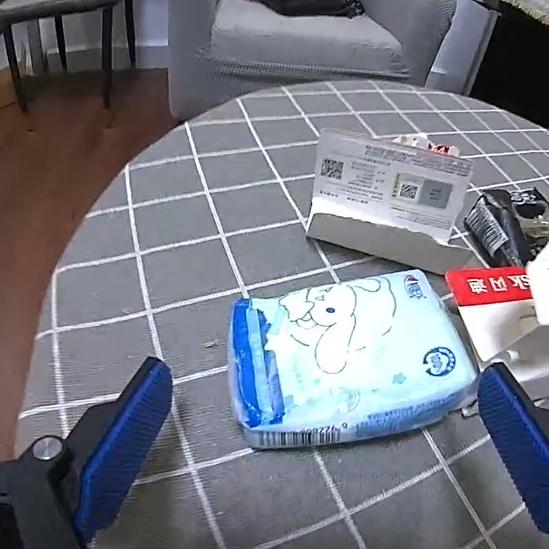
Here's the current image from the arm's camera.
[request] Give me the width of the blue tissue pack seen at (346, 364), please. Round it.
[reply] 8 centimetres.
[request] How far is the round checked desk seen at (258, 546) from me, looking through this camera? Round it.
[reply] 10 centimetres.
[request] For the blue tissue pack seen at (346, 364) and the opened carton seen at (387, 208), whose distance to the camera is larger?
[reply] The opened carton.
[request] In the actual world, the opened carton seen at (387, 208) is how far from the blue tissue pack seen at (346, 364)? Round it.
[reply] 10 centimetres.
